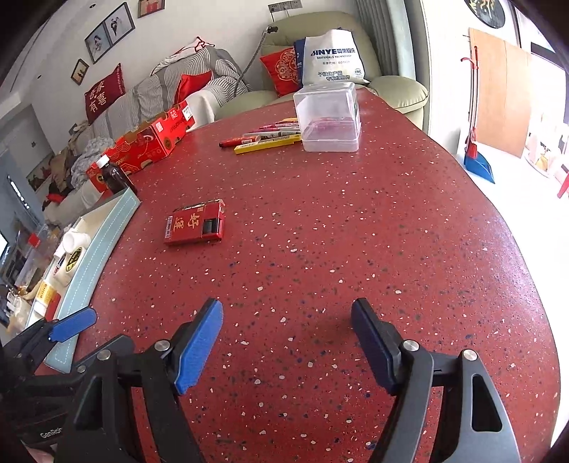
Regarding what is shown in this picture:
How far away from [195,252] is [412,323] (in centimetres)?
18.0

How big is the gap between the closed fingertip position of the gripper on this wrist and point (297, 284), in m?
0.018

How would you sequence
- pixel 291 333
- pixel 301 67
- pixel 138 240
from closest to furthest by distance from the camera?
pixel 291 333, pixel 138 240, pixel 301 67

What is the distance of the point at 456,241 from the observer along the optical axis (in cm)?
12.8

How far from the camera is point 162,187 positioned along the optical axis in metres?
0.310

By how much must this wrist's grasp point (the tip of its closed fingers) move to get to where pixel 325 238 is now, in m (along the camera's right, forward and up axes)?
(0.028, 0.032, 0.040)

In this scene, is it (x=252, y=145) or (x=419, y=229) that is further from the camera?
(x=252, y=145)

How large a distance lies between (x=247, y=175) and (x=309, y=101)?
0.115m

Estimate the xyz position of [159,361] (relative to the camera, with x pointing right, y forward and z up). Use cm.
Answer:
(-4.6, 6.1, -4.2)

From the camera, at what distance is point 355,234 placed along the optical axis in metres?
0.157

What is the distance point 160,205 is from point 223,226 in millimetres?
147

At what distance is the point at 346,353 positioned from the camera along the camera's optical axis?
4.20 inches

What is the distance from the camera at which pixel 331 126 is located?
22.1 cm

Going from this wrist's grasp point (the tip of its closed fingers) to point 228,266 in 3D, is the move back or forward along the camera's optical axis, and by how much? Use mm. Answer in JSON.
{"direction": "forward", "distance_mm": 37}

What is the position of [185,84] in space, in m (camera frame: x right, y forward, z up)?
(-0.554, 0.868, 0.867)

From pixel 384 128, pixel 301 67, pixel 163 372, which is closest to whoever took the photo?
pixel 163 372

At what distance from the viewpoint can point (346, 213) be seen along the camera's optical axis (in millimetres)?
174

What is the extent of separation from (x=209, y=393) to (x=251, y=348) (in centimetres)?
4.1

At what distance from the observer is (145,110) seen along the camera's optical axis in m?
1.288

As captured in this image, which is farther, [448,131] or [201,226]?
[448,131]

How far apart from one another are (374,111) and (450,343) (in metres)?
0.374

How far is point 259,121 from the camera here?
0.399 m

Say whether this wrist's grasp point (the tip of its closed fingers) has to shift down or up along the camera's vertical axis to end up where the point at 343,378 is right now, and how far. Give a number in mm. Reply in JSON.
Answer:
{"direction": "down", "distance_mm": 35}

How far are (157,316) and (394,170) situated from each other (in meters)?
0.261

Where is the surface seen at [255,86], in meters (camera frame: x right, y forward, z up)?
(-0.233, 1.311, 1.162)

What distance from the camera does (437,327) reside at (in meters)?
0.099
